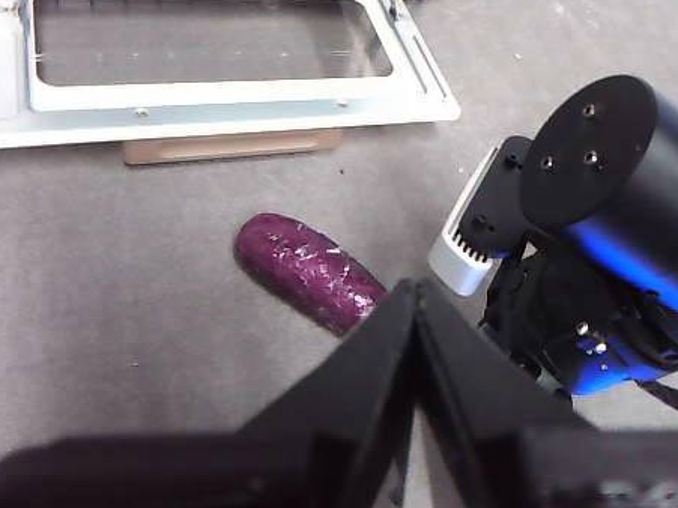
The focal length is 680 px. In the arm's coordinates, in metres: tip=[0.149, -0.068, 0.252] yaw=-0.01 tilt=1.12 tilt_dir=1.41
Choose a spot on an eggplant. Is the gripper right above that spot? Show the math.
Eggplant: at (305, 272)
Where the gripper would land: below the image
Error right in the image ≈ 0.002 m
Error up in the image ≈ 0.150 m
Image right, in the arm's axes = (cos(yaw), sin(yaw)) = (cos(-0.01), sin(-0.01)) = (1.000, -0.010)
Image up, in the arm's axes = (-sin(yaw), cos(yaw)) = (0.010, 1.000)
Move = error right * image right + error up * image up = 0.002 * (1.000, -0.010) + 0.150 * (0.010, 1.000) = (0.004, 0.150) m
Target = tip + move = (0.149, -0.068) + (0.004, 0.150) = (0.153, 0.082) m
Length of the move = sqrt(0.004^2 + 0.150^2) = 0.150 m
Lined up (within 0.02 m)? 0.150 >= 0.02, so no
